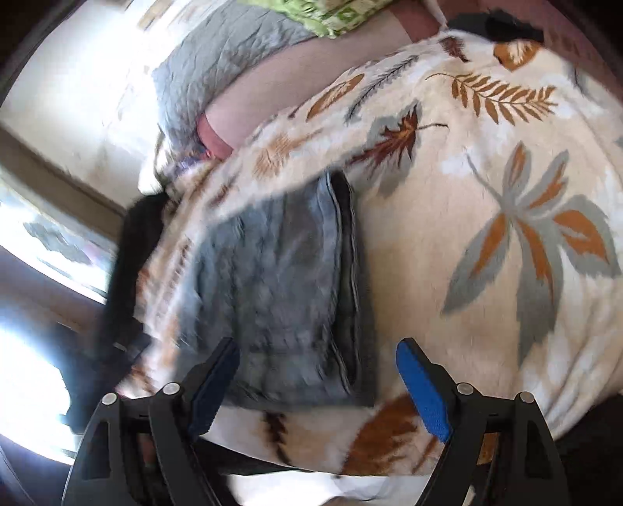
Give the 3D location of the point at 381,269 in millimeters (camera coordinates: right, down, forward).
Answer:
(48, -4, 172)

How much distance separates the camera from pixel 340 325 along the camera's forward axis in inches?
5.63

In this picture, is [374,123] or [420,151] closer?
[420,151]

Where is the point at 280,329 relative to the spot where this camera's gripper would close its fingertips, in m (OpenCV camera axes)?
(-0.026, 0.003, 0.038)

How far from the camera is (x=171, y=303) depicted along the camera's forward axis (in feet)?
1.314

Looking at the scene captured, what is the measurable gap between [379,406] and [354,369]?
0.035 meters

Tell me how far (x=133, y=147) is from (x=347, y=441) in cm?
154.4

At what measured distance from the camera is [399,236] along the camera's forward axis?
174 mm

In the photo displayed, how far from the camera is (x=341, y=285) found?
154 millimetres

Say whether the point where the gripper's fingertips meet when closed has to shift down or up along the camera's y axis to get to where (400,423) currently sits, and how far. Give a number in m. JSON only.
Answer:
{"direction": "down", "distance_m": 0.055}

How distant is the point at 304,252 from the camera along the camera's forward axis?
17.9cm

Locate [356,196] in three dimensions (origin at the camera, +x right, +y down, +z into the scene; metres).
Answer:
(0.039, -0.077, 0.224)

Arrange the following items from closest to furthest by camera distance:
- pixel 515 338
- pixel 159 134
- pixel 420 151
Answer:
pixel 515 338, pixel 420 151, pixel 159 134

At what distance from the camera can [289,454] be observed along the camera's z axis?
156 mm

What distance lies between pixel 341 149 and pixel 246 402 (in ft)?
0.973

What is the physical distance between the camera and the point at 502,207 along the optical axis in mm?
123

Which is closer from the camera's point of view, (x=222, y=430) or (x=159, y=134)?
(x=222, y=430)

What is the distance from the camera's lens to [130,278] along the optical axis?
59.2 centimetres

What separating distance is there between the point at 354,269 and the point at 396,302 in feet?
0.120

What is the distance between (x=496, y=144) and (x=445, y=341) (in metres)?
0.172

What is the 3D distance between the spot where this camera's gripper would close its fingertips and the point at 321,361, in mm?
17

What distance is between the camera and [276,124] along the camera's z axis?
0.481 m

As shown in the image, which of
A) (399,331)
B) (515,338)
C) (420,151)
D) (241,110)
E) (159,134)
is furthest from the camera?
(159,134)

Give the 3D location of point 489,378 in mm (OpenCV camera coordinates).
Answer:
(96, 58, 98)

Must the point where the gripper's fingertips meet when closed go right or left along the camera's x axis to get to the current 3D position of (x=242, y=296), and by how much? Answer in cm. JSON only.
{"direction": "left", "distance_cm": 6.3}

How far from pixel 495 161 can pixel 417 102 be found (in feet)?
0.473

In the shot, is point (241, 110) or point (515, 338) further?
point (241, 110)
